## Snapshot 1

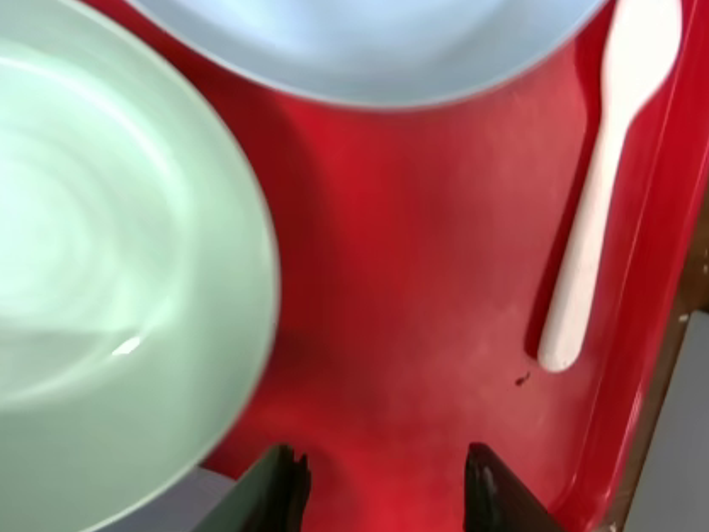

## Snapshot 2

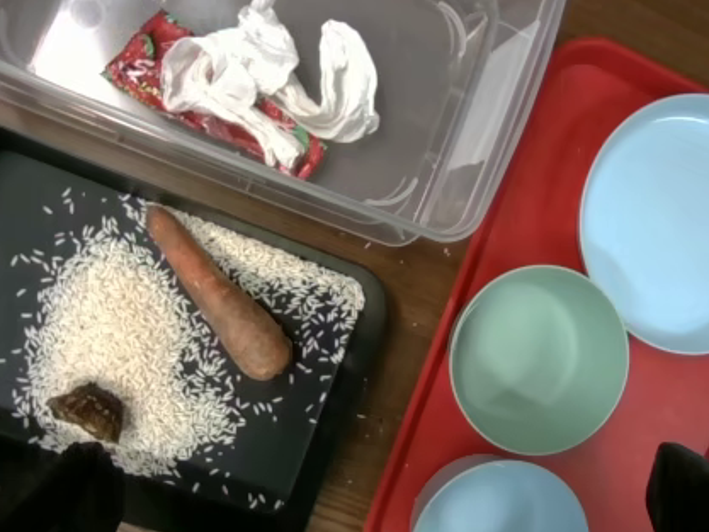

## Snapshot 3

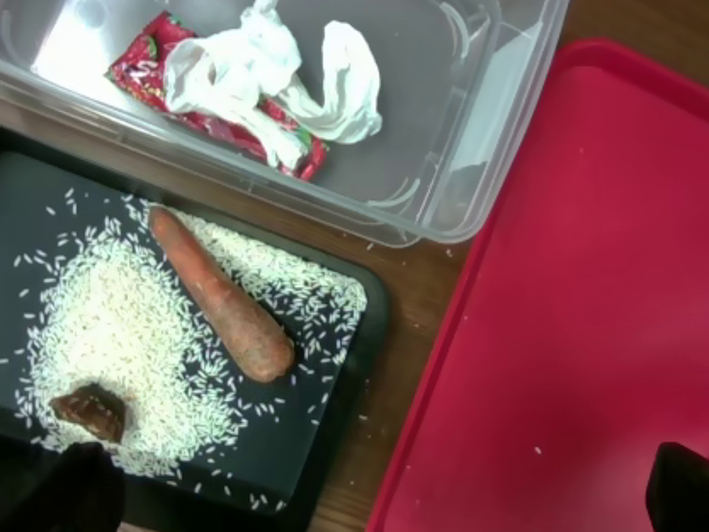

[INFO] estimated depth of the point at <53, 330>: 13.6 inches
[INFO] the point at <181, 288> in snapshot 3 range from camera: 13.9 inches
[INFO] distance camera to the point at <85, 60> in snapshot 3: 13.7 inches
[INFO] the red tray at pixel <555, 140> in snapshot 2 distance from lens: 15.0 inches
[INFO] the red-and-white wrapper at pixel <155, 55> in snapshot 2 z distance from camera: 13.2 inches
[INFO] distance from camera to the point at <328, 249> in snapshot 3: 14.4 inches
